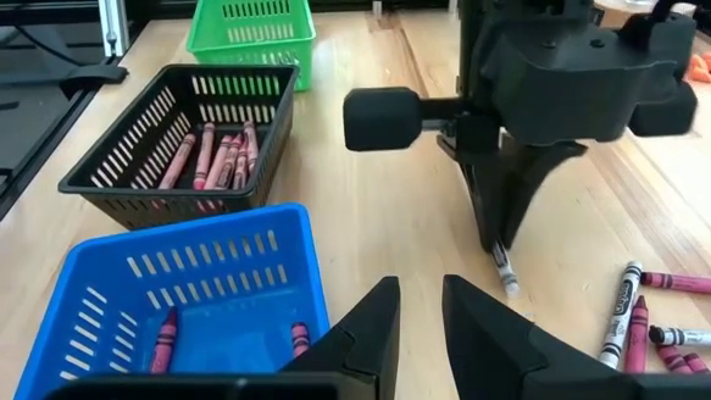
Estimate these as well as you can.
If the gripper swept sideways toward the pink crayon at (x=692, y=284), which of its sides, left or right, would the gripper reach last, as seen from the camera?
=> right
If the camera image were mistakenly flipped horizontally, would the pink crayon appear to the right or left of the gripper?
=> left
